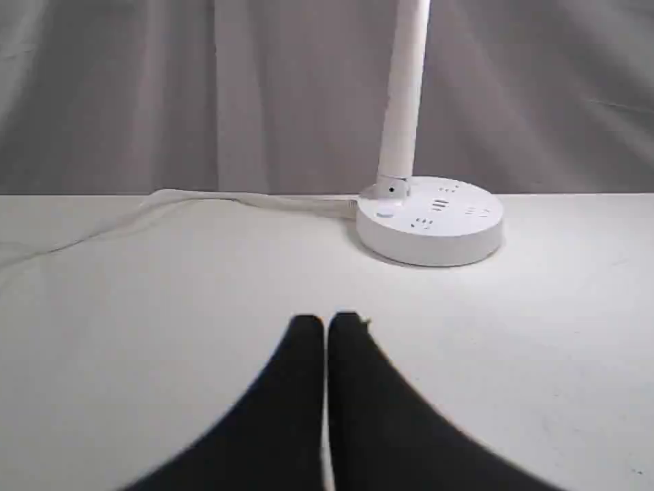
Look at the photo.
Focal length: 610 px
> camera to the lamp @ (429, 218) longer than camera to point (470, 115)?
Nope.
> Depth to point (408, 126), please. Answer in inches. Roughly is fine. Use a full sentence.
Relative to the camera, point (408, 126) sits at a depth of 23 inches.
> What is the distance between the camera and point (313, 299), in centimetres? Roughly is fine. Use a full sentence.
Measured from the camera, point (313, 299) is 52 centimetres away.
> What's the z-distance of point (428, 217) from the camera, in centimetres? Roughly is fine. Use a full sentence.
Point (428, 217) is at a depth of 59 centimetres.
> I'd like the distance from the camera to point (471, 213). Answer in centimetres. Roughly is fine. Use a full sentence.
Measured from the camera, point (471, 213) is 60 centimetres away.
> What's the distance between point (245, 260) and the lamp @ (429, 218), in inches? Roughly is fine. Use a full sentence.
The Euclidean distance from point (245, 260) to the lamp @ (429, 218) measures 7 inches.
